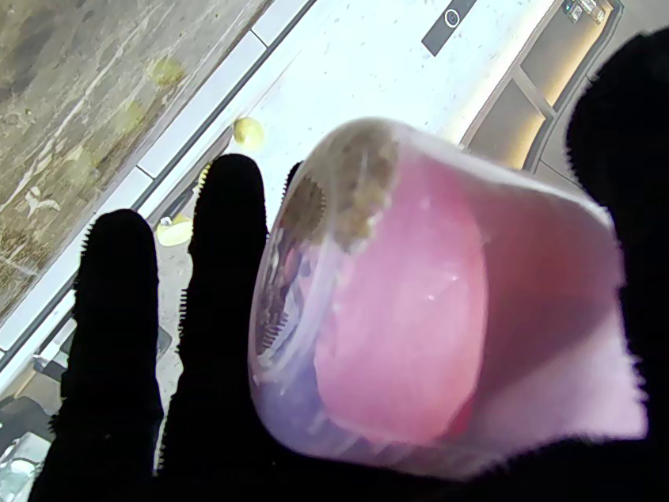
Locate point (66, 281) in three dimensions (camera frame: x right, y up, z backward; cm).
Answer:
(-28.8, -3.3, -45.9)

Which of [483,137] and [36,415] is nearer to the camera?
[36,415]

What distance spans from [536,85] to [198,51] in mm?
635

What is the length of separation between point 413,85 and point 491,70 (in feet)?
0.54

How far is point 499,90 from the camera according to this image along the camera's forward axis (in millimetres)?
732

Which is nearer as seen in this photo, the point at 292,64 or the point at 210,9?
the point at 210,9

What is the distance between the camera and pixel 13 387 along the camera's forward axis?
479 mm

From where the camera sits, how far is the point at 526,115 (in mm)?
756

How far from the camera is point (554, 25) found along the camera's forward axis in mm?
787

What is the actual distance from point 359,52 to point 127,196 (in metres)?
0.38

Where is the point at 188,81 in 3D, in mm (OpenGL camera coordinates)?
(-139, 162, -404)

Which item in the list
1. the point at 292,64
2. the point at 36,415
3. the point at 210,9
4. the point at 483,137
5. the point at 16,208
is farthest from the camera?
the point at 483,137

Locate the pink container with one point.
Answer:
(435, 302)

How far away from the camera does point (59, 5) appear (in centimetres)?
16.1

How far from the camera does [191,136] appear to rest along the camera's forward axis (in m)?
0.52

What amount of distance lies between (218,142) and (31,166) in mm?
320

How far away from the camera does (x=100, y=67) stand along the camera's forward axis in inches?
8.92

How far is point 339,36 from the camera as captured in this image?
0.61m
